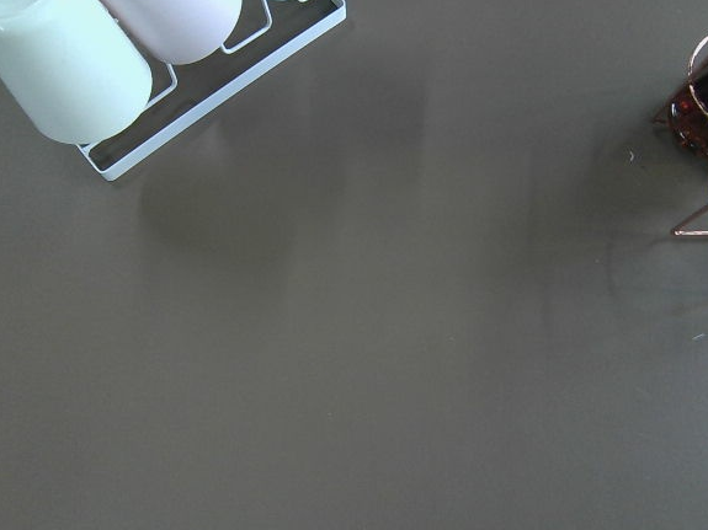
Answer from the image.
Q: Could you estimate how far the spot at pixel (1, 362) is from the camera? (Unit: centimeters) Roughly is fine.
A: 39 centimeters.
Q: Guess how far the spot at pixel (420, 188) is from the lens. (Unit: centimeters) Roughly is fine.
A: 41 centimeters.
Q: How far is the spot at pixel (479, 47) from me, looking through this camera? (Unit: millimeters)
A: 447 millimeters.
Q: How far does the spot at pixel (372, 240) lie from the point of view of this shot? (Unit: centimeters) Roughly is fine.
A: 40 centimeters.
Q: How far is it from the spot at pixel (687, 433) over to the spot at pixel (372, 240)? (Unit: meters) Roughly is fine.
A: 0.24 meters.
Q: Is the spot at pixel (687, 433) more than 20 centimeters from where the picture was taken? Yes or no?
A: Yes.
